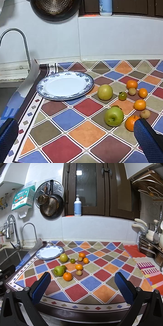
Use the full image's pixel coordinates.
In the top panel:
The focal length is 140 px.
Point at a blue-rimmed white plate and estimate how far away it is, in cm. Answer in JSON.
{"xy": [64, 85], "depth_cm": 54.4}
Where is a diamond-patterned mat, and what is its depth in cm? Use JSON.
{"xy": [78, 148], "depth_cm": 28.7}
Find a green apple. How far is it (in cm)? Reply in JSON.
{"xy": [114, 116], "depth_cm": 32.1}
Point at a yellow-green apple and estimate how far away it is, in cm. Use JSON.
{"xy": [105, 92], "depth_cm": 42.5}
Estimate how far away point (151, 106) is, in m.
0.384
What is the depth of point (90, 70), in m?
0.649
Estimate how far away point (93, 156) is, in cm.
26.3
